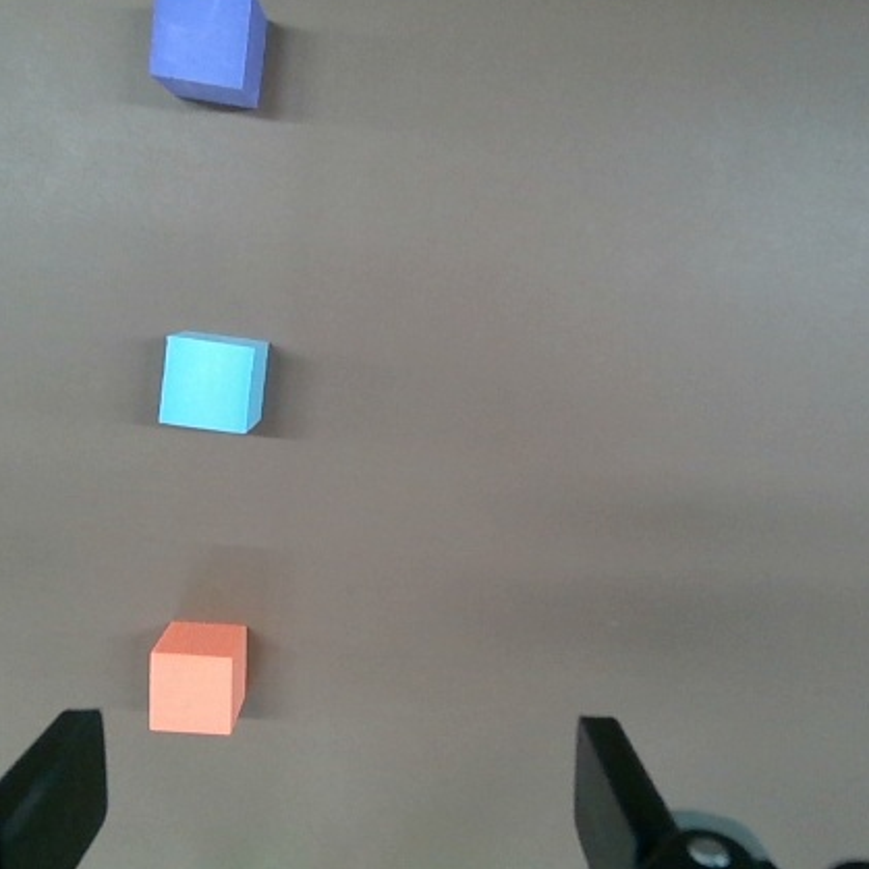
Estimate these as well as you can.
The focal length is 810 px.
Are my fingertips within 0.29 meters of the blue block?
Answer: no
